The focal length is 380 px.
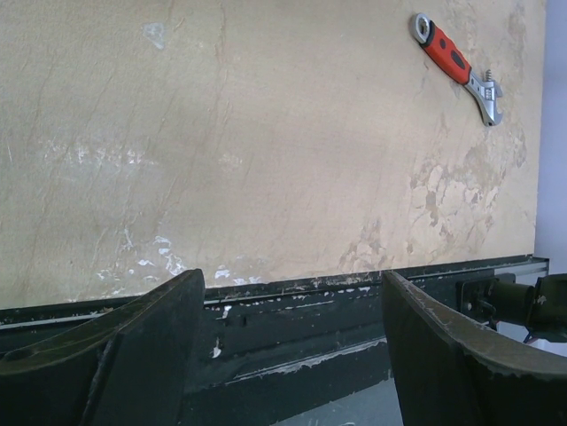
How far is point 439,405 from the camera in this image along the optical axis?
8.1 centimetres

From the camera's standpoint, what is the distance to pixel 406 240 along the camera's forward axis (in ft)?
1.515

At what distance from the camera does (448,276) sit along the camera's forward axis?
51.9 centimetres

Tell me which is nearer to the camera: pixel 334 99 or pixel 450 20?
pixel 334 99

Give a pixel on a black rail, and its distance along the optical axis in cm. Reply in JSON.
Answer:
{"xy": [284, 311], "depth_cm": 34.5}

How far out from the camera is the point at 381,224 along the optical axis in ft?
1.413

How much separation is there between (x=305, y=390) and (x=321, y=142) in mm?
234

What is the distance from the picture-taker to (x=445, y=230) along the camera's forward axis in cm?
51.7

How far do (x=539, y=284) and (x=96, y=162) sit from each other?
0.565 metres

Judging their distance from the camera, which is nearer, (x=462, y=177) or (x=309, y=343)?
(x=309, y=343)

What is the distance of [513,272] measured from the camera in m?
0.657

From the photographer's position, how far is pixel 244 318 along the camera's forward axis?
12.59 inches

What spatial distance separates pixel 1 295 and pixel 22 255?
0.078ft

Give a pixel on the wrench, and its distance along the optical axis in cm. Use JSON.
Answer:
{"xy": [453, 64], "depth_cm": 48.8}

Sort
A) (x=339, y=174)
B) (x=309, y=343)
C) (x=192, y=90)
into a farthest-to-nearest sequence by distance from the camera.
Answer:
(x=339, y=174), (x=309, y=343), (x=192, y=90)

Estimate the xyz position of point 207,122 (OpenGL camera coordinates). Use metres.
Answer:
(-0.057, 0.069, -0.296)

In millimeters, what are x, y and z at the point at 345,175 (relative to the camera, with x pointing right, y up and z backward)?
(64, 39, -390)

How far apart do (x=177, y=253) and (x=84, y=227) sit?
64 millimetres

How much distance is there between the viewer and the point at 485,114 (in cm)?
56.2
